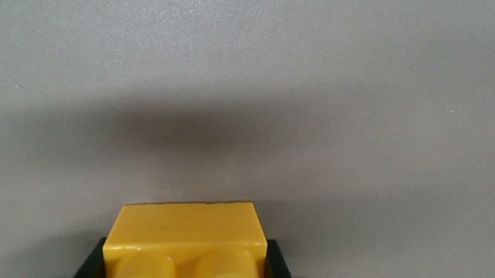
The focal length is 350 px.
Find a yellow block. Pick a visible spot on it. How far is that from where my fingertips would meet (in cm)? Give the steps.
Where the fingertips would meet: pixel (189, 254), depth ≈ 16.4 cm
Yellow block: pixel (178, 257), depth ≈ 13.0 cm
Forward = object depth − fingertip depth = 13.0 − 16.4 = -3.4 cm
Right of the fingertips ≈ -0.2 cm
Down from the fingertips ≈ -1.2 cm
Distance = √(forward² + right² + down²) = √((-3.4)² + (-0.2)² + (-1.2)²) = 3.6 cm
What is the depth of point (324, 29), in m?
0.15
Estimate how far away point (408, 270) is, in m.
0.18
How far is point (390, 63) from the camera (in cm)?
15.9
